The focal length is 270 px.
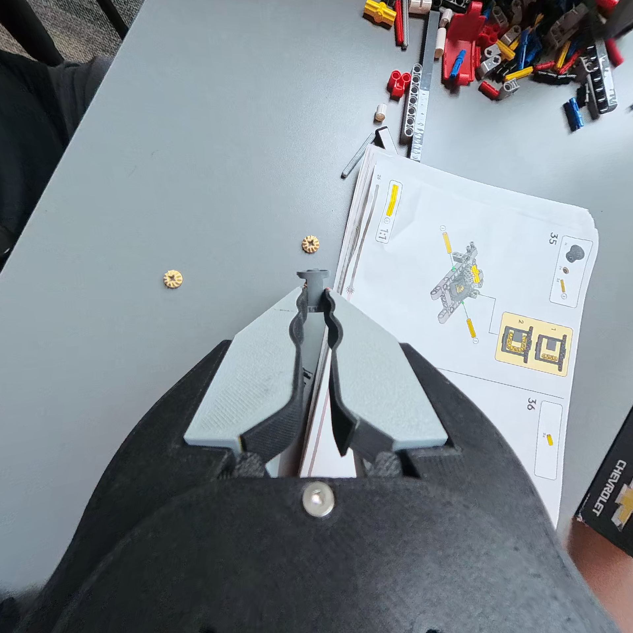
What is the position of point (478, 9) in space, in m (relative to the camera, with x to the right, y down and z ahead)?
(0.114, -0.216, 0.188)

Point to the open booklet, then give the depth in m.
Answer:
(462, 291), 0.207 m

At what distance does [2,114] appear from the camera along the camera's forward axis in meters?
0.251

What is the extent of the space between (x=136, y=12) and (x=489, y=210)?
132.7cm

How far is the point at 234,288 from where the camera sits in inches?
7.81

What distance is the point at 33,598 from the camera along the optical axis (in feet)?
0.608

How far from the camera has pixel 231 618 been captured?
0.122ft

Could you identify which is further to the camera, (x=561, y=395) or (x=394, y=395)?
(x=561, y=395)

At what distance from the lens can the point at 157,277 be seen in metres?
0.195

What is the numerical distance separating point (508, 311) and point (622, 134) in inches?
6.97

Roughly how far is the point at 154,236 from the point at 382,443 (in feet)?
0.683

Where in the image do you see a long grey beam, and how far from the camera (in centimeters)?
(414, 99), 20.2 centimeters

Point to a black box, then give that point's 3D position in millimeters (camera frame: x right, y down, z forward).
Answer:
(614, 496), at (223, 136, 199)

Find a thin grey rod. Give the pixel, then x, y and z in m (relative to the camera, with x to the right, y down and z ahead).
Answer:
(358, 155), at (0.031, -0.122, 0.201)

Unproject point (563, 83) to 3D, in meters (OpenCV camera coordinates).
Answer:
(0.199, -0.187, 0.214)

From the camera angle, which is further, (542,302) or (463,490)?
(542,302)

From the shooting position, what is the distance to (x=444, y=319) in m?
0.205

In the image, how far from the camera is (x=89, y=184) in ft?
0.631

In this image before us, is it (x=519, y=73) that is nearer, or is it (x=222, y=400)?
(x=222, y=400)

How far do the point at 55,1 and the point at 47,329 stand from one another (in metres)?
1.377

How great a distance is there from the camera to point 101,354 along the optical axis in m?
0.191
